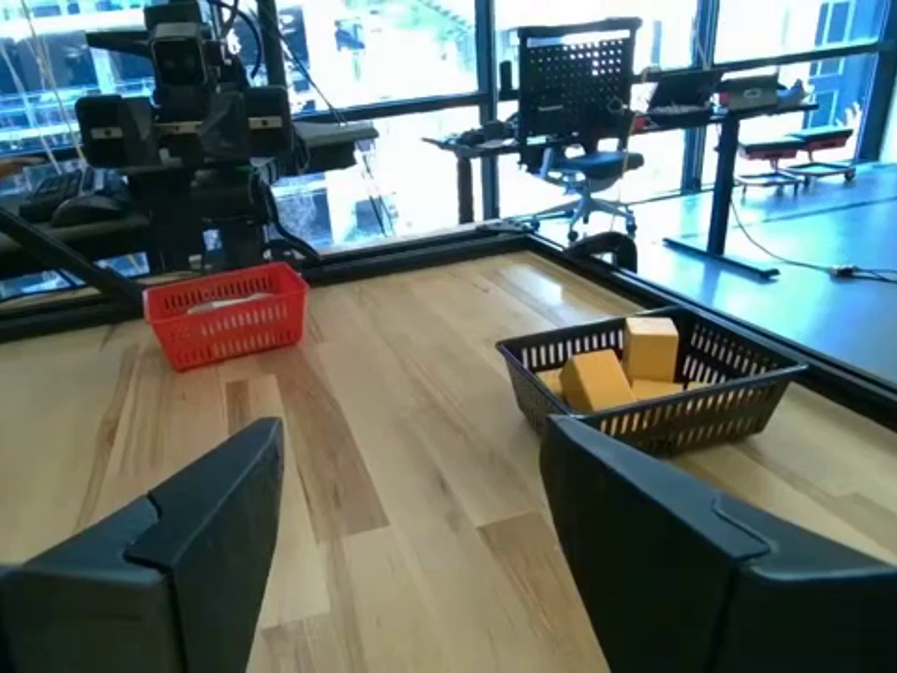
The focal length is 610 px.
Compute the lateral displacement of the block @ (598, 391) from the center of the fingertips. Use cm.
Right 13.5 centimetres.
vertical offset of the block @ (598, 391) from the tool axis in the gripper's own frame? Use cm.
Down 10.9 centimetres.
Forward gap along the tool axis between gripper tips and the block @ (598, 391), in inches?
9.7 inches.
